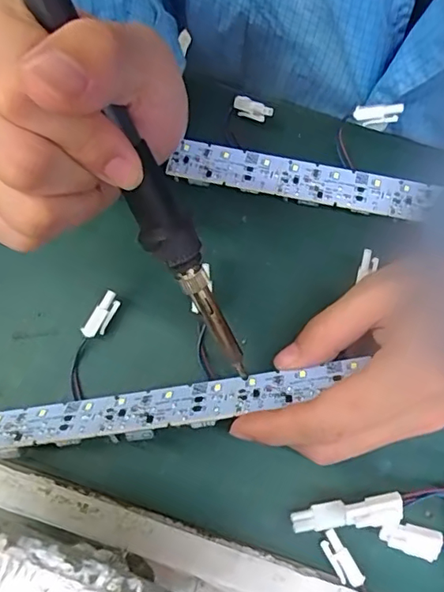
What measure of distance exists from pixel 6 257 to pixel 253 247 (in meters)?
0.137

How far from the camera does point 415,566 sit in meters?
0.229

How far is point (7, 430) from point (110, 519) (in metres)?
0.065

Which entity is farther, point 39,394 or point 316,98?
point 316,98

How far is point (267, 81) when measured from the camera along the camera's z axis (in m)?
0.367

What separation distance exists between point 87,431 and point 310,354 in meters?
0.109

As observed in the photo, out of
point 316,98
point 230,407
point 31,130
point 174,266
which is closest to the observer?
point 31,130

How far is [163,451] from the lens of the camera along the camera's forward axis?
262mm

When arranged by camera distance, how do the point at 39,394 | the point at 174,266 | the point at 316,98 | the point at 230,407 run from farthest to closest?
the point at 316,98 → the point at 39,394 → the point at 230,407 → the point at 174,266

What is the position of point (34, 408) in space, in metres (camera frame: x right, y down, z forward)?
(-0.093, 0.056, 0.265)

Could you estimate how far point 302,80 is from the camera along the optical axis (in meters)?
0.345

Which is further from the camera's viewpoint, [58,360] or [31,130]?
[58,360]

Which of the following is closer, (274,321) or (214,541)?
(214,541)

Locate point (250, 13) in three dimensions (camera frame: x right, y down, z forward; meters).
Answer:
(0.018, -0.181, 0.327)

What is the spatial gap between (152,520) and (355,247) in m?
0.172

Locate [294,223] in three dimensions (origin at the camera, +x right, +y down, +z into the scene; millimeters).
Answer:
(42, -42, 291)

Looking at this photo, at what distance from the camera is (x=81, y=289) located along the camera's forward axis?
0.938 feet

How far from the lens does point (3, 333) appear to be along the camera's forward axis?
0.287m

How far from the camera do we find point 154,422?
23.6 cm

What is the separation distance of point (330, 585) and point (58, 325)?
0.188 meters

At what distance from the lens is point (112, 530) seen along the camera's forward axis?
0.806 feet

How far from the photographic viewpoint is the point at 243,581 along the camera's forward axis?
23.5cm

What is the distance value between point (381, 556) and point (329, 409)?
0.294 ft
